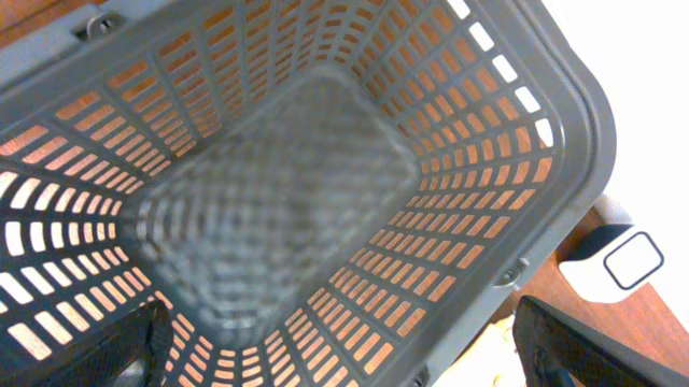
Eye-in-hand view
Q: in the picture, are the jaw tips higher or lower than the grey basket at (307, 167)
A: lower
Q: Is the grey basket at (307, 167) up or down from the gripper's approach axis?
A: down
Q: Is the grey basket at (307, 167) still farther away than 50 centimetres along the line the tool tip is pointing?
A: no
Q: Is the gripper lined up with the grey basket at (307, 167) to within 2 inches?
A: no
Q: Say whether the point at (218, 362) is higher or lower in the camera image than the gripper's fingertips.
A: lower
